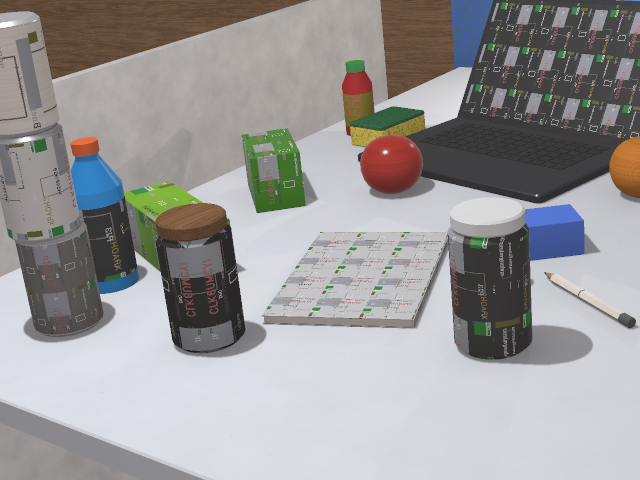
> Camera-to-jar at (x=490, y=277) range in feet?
3.1
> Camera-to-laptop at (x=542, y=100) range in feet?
5.3
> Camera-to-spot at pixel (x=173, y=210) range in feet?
3.5
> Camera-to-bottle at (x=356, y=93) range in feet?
5.5
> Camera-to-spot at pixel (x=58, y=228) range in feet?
3.5
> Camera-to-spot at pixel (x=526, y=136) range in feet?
5.2
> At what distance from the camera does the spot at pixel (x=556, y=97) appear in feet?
5.2
